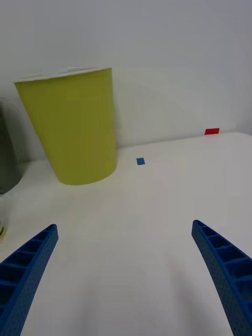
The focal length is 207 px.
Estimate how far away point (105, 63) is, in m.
0.512
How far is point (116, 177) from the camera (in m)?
0.480
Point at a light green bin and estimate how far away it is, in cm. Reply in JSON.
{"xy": [72, 130], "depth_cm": 39.9}
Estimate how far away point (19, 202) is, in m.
0.433
